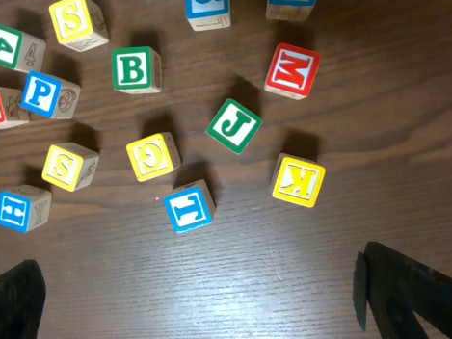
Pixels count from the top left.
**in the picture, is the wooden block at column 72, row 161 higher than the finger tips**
Yes.

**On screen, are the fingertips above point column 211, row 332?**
Yes.

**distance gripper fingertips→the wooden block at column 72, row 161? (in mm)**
The fingertips are 183 mm from the wooden block at column 72, row 161.

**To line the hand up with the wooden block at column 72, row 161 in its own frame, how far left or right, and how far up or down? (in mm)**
Aligning the claw with the wooden block at column 72, row 161 in the end effector's frame takes 96 mm left and 29 mm down.

